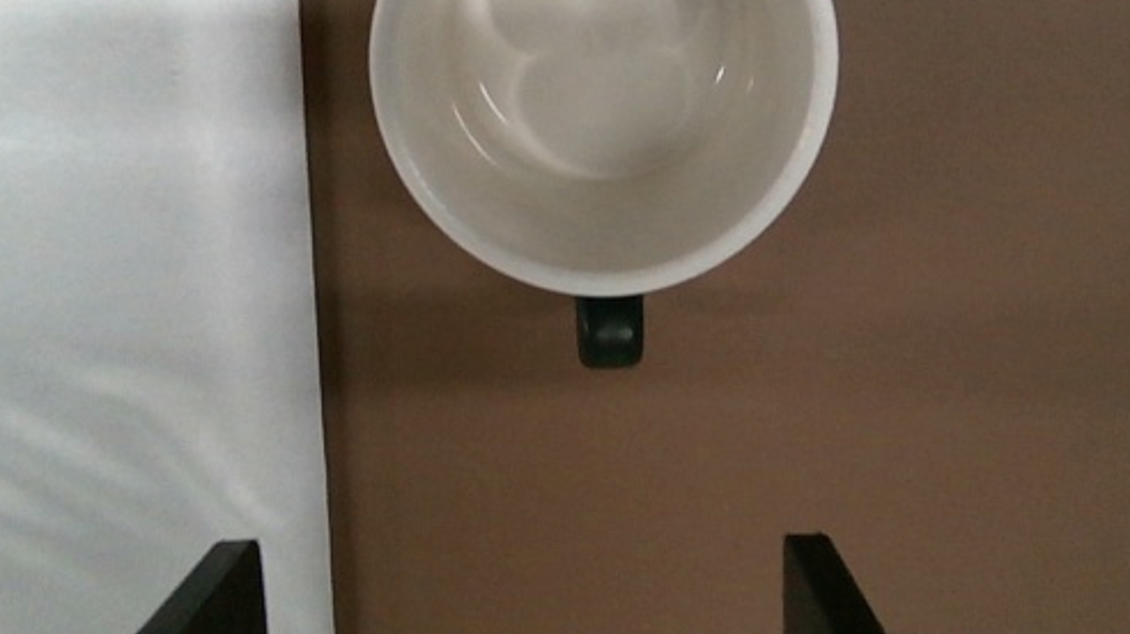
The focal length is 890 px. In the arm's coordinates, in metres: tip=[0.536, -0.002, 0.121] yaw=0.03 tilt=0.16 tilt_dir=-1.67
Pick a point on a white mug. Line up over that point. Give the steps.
White mug: at (605, 56)
Going straight down, the gripper lands at: (554, 303)
Offset right in the picture: about 0.016 m
Offset up in the picture: about 0.079 m
Picture right, in the arm's axes = (cos(yaw), sin(yaw)) = (cos(0.03), sin(0.03)) = (1.000, 0.030)
Picture up, in the arm's axes = (-sin(yaw), cos(yaw)) = (-0.030, 1.000)
Move = offset right * picture right + offset up * picture up = 0.016 * (1.000, 0.030) + 0.079 * (-0.030, 1.000) = (0.014, 0.079) m
New position = tip + move = (0.536, -0.002) + (0.014, 0.079) = (0.550, 0.077) m
Length of the move = sqrt(0.014^2 + 0.079^2) = 0.080 m
Lined up to begin with (within 0.02 m)? 0.080 >= 0.02, so no
